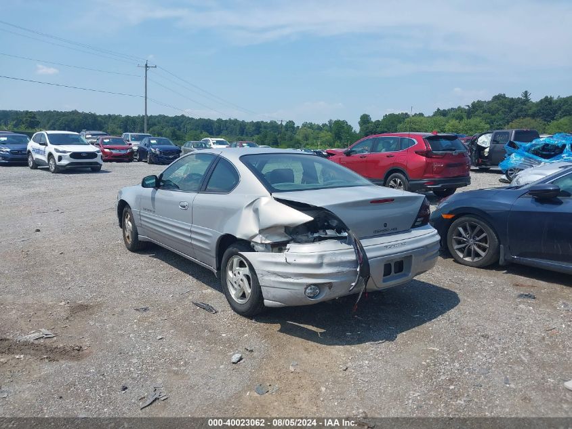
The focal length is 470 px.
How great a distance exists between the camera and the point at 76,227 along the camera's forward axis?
886 centimetres

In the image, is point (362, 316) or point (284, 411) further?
point (362, 316)

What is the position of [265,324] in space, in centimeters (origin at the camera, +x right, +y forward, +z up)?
(-20, 447, -105)

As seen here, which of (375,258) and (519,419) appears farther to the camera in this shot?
(375,258)

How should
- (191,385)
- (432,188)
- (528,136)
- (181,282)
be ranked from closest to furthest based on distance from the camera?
(191,385)
(181,282)
(432,188)
(528,136)

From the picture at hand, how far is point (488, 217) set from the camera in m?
6.01

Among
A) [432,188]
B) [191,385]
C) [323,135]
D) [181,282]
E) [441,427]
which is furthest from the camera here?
[323,135]

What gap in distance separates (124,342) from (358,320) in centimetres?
218

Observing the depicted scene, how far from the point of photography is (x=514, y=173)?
627 inches

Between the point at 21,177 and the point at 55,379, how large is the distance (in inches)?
675

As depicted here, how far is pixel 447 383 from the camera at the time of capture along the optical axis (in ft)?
11.2

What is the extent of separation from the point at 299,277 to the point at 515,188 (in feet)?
12.2

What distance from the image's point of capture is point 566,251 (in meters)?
5.26

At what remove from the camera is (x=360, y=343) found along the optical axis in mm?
4082

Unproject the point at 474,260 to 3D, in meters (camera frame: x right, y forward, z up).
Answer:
(2.50, 6.23, -0.61)

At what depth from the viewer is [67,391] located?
11.0ft

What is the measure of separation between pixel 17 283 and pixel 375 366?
14.5 ft

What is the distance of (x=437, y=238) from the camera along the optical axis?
475 cm

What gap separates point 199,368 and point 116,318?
54.9 inches

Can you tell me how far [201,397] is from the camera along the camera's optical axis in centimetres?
329

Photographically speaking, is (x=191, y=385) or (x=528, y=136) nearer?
(x=191, y=385)

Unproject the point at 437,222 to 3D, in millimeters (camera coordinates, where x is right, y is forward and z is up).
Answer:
(2136, 6623, -115)

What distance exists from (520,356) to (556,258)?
6.73 feet
